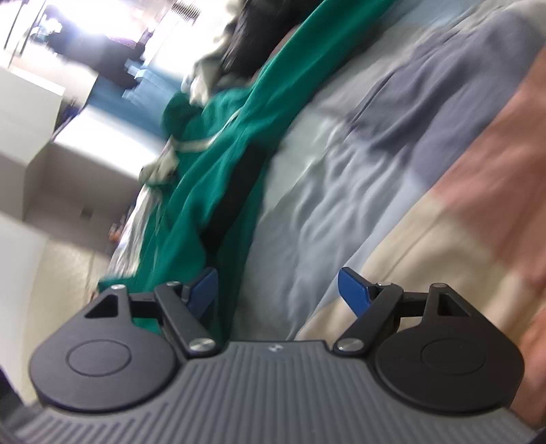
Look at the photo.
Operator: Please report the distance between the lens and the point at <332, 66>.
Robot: 27.3 cm
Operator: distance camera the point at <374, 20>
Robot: 24.0 cm
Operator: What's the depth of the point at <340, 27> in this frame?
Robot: 25.6 cm
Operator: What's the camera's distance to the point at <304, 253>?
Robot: 23.6 cm
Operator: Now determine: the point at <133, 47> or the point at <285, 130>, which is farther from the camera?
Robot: the point at <133, 47>
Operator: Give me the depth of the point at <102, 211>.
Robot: 162.8 cm
